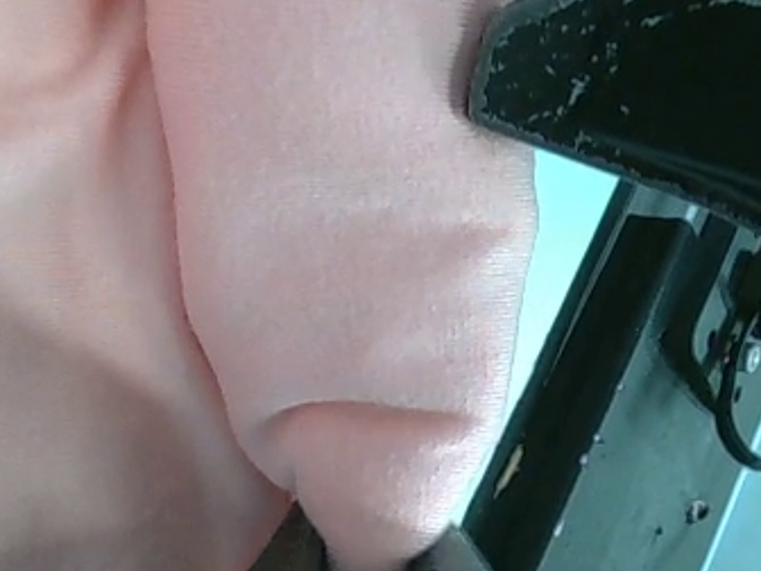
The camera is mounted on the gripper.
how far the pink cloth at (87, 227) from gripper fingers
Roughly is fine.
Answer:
7 centimetres
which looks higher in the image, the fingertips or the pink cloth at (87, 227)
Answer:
the pink cloth at (87, 227)
